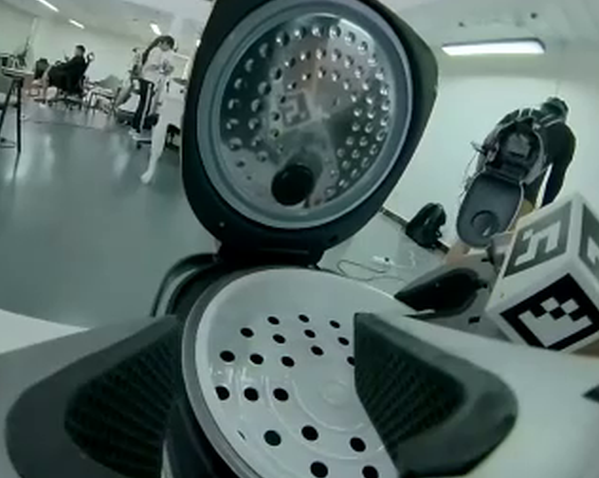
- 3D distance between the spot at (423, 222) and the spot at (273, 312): 3.38 meters
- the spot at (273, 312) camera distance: 0.24 meters
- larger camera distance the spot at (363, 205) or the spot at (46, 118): The spot at (46, 118)
